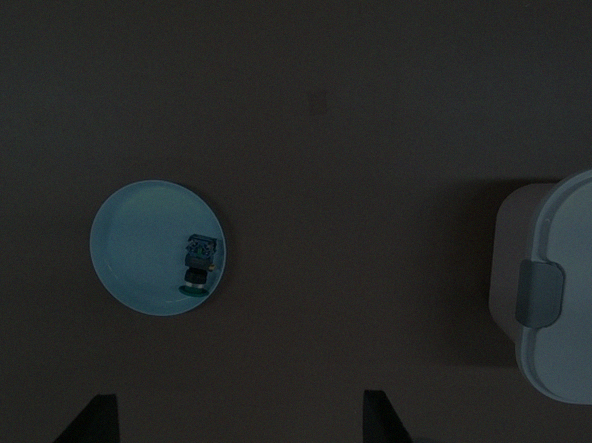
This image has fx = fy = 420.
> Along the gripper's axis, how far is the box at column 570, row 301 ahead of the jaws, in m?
About 0.222m, forward only.
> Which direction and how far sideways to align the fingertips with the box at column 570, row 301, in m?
Estimate: 0.293m right.
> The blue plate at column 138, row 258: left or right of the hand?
Hmm, left.
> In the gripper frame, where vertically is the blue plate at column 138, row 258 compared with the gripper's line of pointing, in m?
Estimate: 0.004m up.
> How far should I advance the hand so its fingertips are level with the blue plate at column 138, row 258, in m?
I'd say 0.406m.
